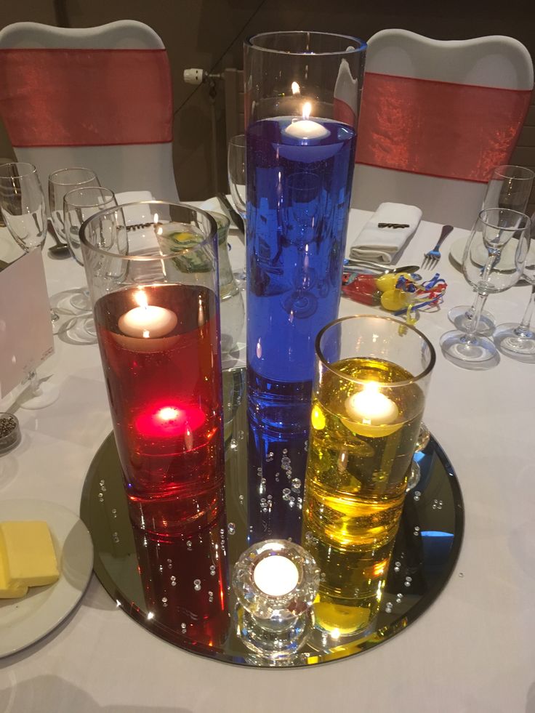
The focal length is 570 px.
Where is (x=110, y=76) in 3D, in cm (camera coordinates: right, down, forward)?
(-41, -73, 147)

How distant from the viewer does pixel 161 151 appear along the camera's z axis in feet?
5.17

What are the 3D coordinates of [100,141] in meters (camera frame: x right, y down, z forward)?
(-0.45, -0.58, 1.54)

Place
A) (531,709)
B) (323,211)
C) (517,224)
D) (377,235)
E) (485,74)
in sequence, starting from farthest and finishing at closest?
(485,74) → (377,235) → (517,224) → (323,211) → (531,709)

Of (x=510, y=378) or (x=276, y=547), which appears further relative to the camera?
(x=510, y=378)

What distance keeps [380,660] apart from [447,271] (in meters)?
0.71

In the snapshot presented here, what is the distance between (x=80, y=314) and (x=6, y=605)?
0.50 m

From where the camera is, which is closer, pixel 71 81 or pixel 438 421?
pixel 438 421

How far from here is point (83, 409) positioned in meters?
0.70

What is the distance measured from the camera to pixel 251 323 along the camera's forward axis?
0.64 m

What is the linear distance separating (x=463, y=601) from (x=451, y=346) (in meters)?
0.41

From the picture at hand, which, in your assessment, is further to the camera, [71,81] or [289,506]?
[71,81]

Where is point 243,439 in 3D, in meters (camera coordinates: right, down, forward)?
(-0.03, 0.10, 0.67)

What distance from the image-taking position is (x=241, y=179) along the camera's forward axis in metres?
0.89

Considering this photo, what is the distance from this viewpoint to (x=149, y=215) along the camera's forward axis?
1.79 ft

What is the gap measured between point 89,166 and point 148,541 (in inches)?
50.6

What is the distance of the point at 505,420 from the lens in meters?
0.70

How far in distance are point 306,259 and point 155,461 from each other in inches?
9.9

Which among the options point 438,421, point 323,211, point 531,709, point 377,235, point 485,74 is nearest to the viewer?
point 531,709

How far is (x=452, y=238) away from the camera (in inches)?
43.1

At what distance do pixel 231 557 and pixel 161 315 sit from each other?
237mm

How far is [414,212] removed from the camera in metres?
1.12

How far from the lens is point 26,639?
446mm
